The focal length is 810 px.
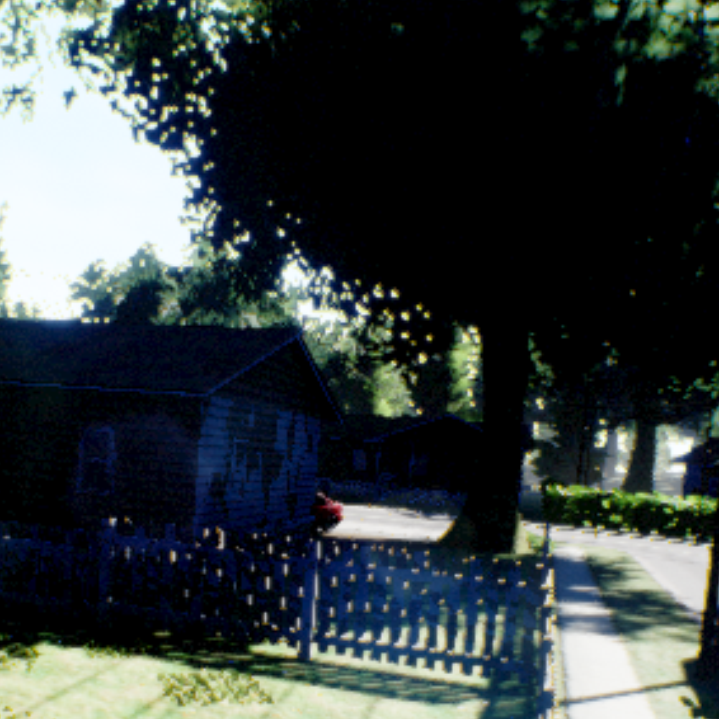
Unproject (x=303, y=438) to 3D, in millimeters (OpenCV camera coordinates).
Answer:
(-1857, 2723, 26424)

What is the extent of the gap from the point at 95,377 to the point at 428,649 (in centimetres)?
1009

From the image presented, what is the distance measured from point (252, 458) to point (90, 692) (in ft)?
39.5

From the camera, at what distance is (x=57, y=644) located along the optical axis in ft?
39.7

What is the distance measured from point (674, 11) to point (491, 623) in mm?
17369

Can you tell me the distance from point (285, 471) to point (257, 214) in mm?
12063

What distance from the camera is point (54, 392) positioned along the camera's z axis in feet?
63.3

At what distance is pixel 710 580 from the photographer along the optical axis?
13420 mm

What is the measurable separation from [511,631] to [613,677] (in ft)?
7.41

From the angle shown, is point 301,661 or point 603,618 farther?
point 603,618

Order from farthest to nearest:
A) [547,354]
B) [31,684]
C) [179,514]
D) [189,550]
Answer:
[547,354], [179,514], [189,550], [31,684]

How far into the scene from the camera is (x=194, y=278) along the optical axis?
263ft

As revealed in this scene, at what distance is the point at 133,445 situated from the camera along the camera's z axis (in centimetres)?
1868

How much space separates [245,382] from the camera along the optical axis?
69.2ft

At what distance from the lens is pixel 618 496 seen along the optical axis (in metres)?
48.9

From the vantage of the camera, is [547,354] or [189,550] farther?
[547,354]

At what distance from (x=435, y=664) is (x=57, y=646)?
6.21 m

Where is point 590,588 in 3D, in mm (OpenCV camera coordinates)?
(6595, 6656, 22952)

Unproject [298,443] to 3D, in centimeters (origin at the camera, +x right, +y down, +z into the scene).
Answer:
(-198, 283, 2590)

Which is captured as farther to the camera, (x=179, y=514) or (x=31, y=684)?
(x=179, y=514)

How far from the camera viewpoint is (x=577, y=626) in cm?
1705

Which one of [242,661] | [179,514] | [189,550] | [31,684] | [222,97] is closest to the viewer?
[31,684]

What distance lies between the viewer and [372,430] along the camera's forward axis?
66848 millimetres
